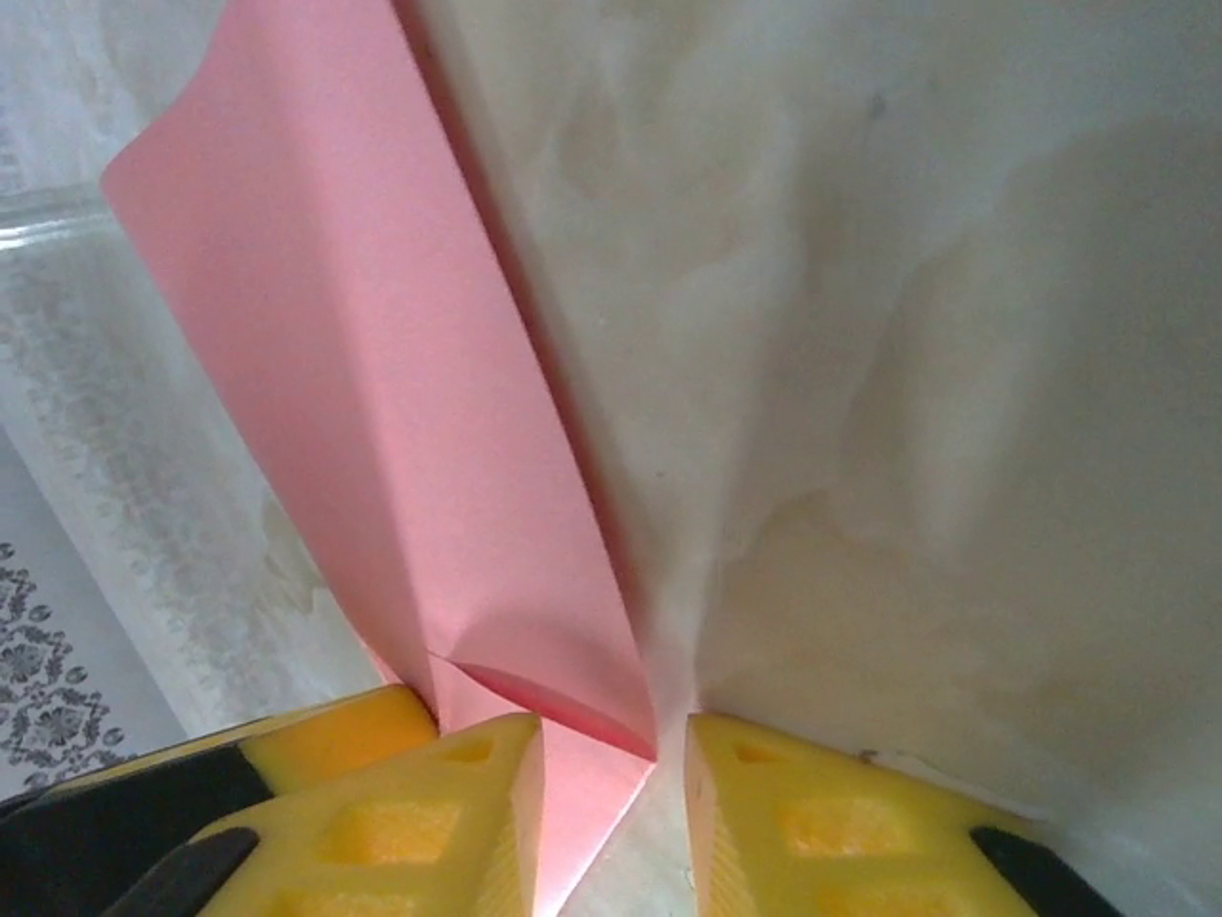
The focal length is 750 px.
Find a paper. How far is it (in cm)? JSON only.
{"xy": [294, 209], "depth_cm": 10.6}
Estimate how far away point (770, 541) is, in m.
0.072
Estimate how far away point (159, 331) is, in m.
0.184
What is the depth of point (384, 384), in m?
0.109
